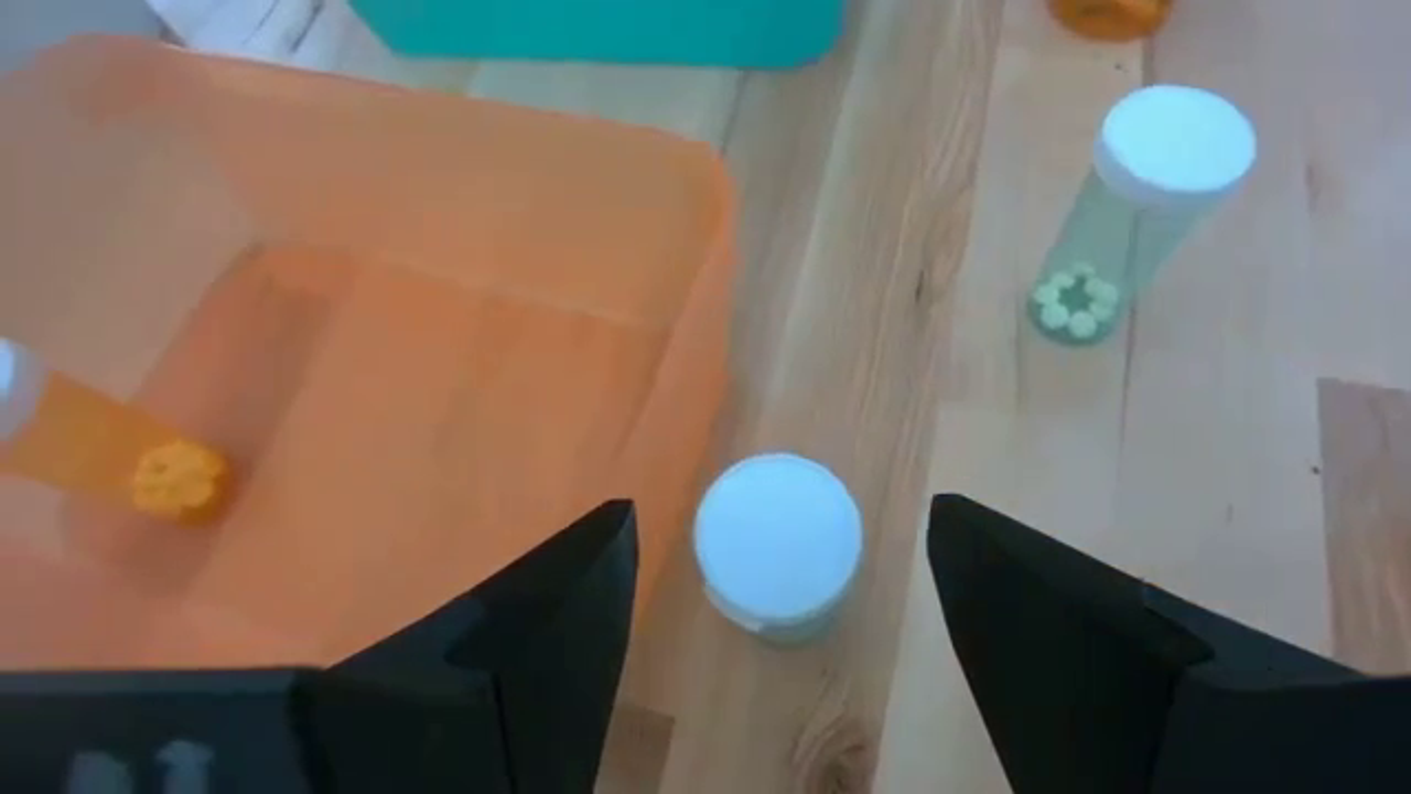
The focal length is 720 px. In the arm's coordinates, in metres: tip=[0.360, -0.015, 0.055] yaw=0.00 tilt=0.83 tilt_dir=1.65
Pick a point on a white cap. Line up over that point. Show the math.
White cap: pixel (777, 541)
Going straight down, the gripper lands at: (778, 531)
Offset right in the image: about -0.001 m
Offset up in the image: about -0.002 m
Image right, in the arm's axes = (cos(yaw), sin(yaw)) = (cos(0.00), sin(0.00)) = (1.000, 0.000)
Image up, in the arm's axes = (-sin(yaw), cos(yaw)) = (0.000, 1.000)
Move = offset right * image right + offset up * image up = -0.001 * (1.000, 0.000) + (-0.002) * (0.000, 1.000) = (-0.001, -0.002) m
New position = tip + move = (0.360, -0.015) + (-0.001, -0.002) = (0.359, -0.017) m
Length of the move = sqrt((-0.001)^2 + (-0.002)^2) = 0.002 m
Lined up before moving (within 0.02 m)? 0.002 < 0.02, so yes
